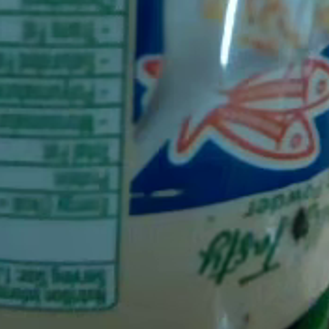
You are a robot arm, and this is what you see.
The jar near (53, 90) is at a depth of 5.1 cm.
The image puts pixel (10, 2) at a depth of 4.9 cm.
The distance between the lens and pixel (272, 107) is 6.2 cm.
